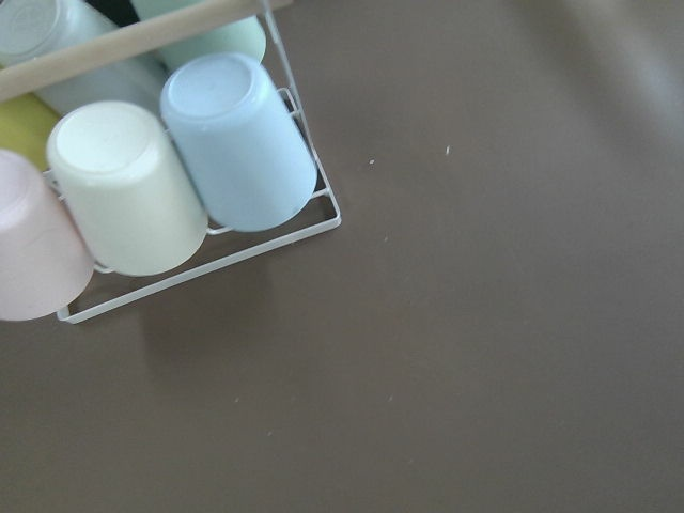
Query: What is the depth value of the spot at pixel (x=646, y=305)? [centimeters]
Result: 35.9
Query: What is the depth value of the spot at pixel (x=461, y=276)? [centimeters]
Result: 37.5
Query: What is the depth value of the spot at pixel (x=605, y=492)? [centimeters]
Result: 32.4
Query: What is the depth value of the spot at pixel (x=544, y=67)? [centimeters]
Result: 42.5
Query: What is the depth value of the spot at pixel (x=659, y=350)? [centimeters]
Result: 34.9
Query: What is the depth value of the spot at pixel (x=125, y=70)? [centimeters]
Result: 30.9
